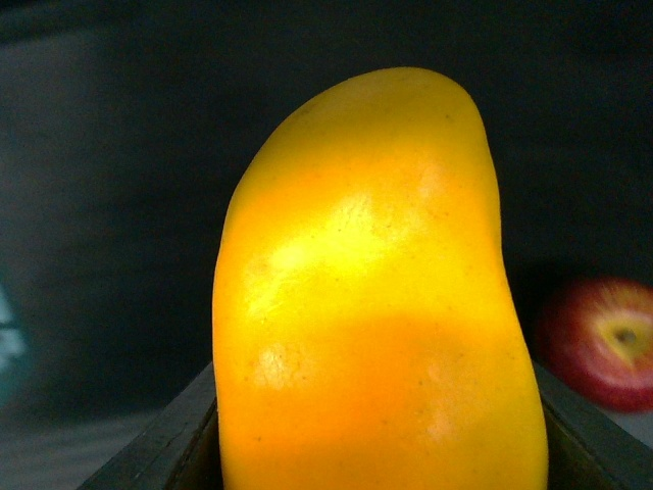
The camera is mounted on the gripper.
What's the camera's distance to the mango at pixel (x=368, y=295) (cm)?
approx. 6.3 cm
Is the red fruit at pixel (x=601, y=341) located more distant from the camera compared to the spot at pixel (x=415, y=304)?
yes
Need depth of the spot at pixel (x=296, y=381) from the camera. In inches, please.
approx. 2.4 in
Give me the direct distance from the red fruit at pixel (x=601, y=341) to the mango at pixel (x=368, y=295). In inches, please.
approx. 8.0 in
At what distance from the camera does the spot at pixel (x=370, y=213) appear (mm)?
approx. 65 mm
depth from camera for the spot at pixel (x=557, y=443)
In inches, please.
approx. 2.8 in
